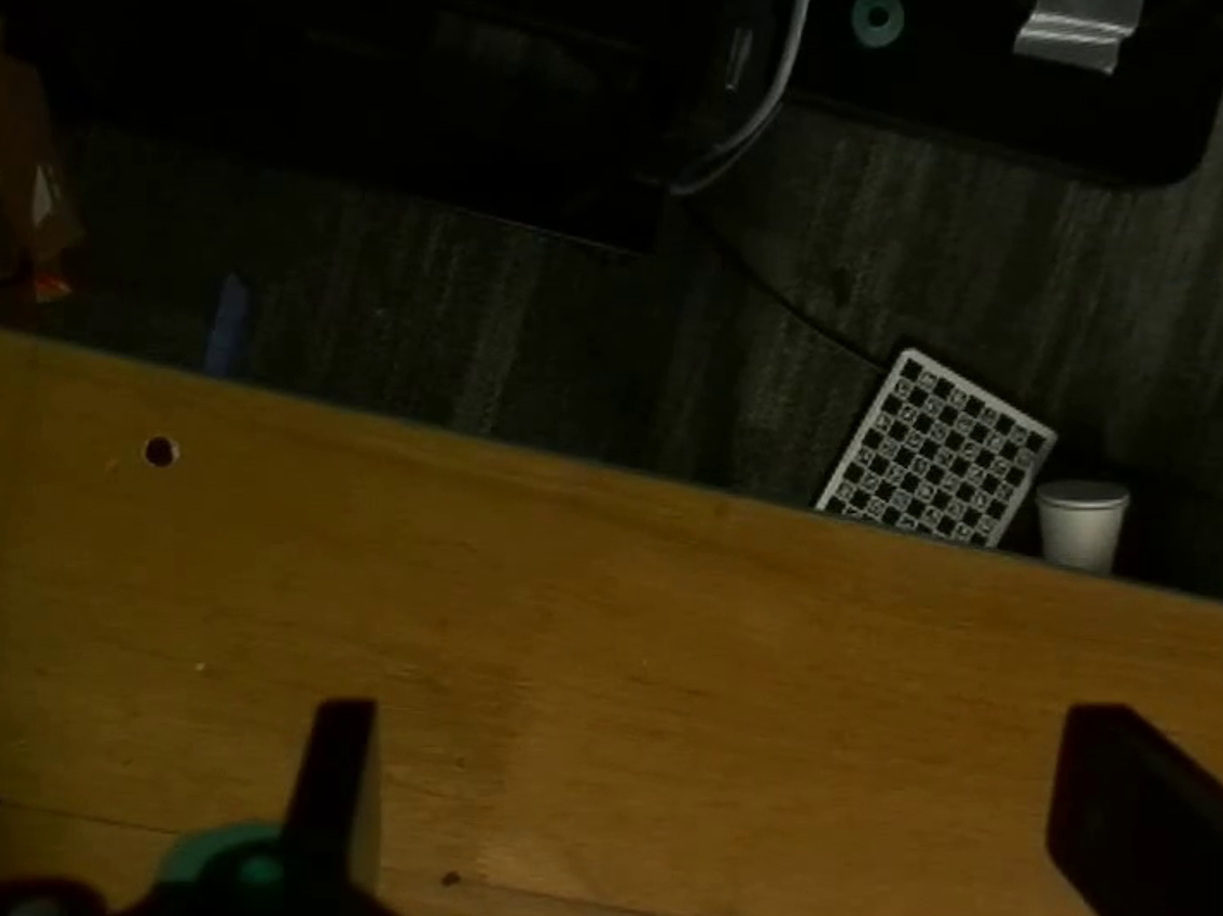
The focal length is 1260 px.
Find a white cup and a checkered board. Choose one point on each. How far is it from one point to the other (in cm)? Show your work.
White cup: at (1080, 524), depth ≈ 135.5 cm
Checkered board: at (941, 448), depth ≈ 140.7 cm
Gap across the image ≈ 15.6 cm
Depth gap = 140.7 − 135.5 = 5.2 cm
Distance = √(gap across the image² + depth gap²) = √(15.6² + 5.2²) = 16.4 cm
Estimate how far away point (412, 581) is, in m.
0.399
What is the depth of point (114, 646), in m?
0.393
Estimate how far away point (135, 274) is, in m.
1.304
